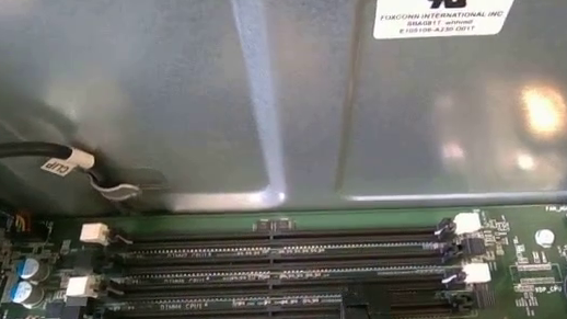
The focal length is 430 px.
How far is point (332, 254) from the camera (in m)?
0.180
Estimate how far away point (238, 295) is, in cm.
17.1
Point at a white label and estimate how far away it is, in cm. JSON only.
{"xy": [437, 7], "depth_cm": 9.4}
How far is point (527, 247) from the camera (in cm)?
18.6
